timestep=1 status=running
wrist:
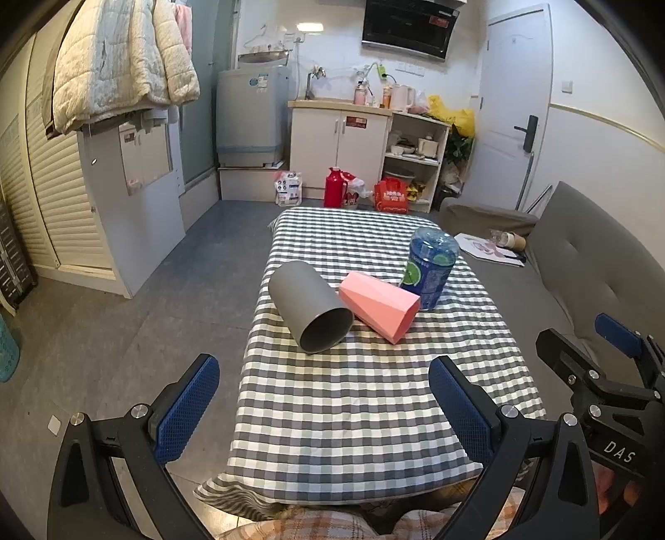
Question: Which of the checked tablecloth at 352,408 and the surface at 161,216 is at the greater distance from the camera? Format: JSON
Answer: {"value": "surface at 161,216"}

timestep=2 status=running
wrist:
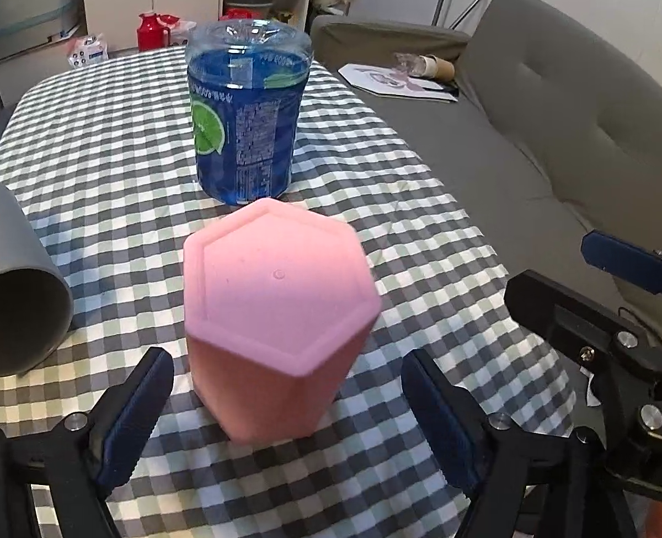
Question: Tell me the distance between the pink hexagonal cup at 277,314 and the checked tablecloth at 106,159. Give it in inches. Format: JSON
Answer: {"value_in": 9.5}

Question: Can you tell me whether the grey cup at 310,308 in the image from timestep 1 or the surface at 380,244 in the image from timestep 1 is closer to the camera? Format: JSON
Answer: {"value": "grey cup at 310,308 in the image from timestep 1"}

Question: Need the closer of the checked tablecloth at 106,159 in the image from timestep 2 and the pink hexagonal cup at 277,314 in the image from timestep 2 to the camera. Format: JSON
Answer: {"value": "pink hexagonal cup"}

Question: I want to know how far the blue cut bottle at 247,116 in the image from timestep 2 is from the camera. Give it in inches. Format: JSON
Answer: {"value_in": 6.4}

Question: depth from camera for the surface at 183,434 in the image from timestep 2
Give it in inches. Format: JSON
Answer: {"value_in": 5.2}

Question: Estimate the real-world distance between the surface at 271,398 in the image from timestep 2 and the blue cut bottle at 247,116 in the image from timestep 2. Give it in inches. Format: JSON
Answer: {"value_in": 5.6}

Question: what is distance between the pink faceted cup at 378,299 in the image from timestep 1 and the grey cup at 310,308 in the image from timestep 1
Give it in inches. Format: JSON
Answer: {"value_in": 3.4}

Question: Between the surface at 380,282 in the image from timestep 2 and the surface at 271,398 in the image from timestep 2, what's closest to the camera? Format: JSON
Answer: {"value": "surface at 271,398 in the image from timestep 2"}

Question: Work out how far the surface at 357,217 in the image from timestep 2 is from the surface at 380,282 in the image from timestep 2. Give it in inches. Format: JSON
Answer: {"value_in": 2.1}

